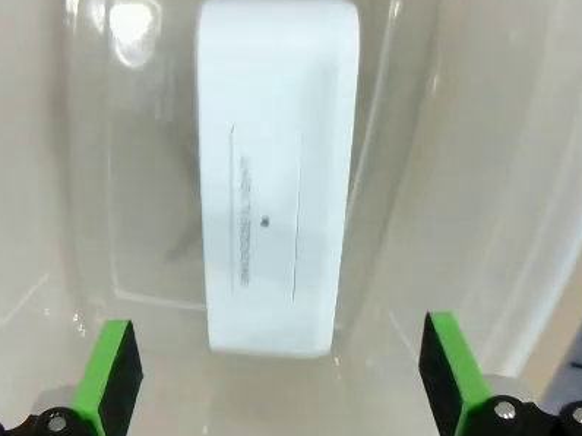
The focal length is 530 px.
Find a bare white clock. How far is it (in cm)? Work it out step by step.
Position in the image: (275, 173)
Endpoints: (199, 174), (348, 174)
Apparent size = 348 - 199 = 149 px
Actual size ≈ 4.7 cm
Distance = focal length · actual size / apparent size = 530 · 4.7 / 149 = 16.7 cm
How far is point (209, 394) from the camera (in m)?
0.305
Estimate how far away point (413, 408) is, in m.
0.229
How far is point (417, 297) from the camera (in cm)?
24.5
